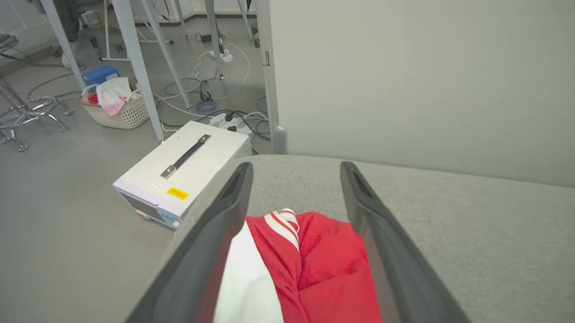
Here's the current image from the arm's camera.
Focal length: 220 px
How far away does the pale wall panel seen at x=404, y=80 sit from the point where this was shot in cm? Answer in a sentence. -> The depth of the pale wall panel seen at x=404, y=80 is 46.3 cm.
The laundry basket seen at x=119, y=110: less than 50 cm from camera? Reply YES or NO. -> NO
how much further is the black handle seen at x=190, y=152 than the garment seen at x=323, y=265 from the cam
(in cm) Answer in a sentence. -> Compared with the garment seen at x=323, y=265, the black handle seen at x=190, y=152 is farther from the lens by 48.0 cm.
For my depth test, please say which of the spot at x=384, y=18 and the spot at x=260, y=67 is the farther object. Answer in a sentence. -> Comparing how far the spot at x=384, y=18 and the spot at x=260, y=67 are from the camera, the farther is the spot at x=260, y=67.
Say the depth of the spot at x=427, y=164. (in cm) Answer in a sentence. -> The spot at x=427, y=164 has a depth from the camera of 59.8 cm.
